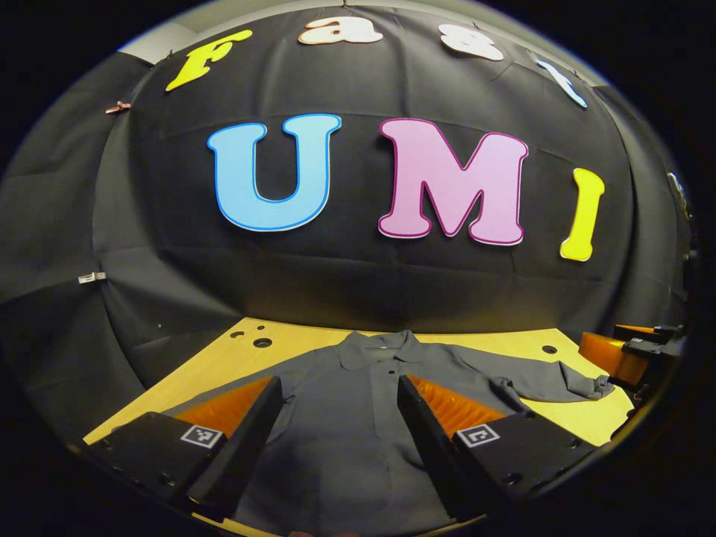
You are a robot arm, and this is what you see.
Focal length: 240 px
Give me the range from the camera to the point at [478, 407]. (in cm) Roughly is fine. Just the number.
10
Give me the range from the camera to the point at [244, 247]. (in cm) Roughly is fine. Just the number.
57
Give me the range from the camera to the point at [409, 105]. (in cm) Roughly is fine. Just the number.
39
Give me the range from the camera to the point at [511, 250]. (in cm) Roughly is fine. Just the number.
50
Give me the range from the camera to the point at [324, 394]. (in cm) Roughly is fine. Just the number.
39
